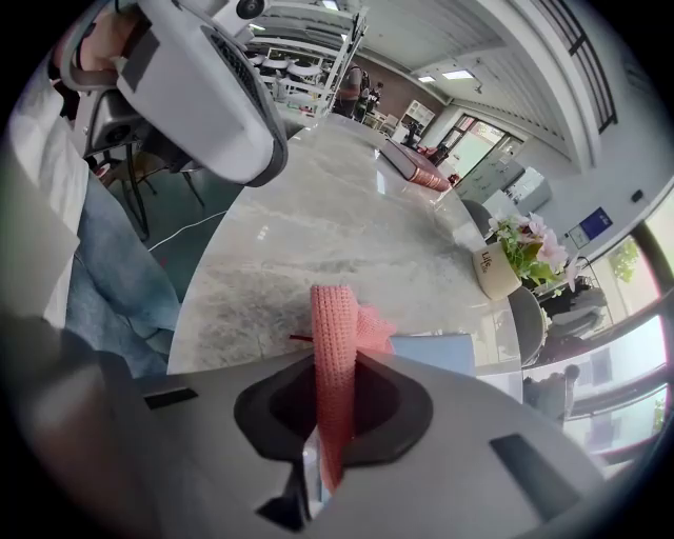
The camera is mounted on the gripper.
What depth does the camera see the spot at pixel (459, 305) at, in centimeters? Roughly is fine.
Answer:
21 centimeters
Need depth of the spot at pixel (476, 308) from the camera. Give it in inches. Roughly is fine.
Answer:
9 inches
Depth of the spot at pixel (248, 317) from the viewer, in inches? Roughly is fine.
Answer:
4 inches
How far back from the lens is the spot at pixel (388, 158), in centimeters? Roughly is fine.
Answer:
41 centimeters
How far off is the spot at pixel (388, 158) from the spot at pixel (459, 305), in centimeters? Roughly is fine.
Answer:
43 centimeters
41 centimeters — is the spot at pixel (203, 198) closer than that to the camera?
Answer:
No
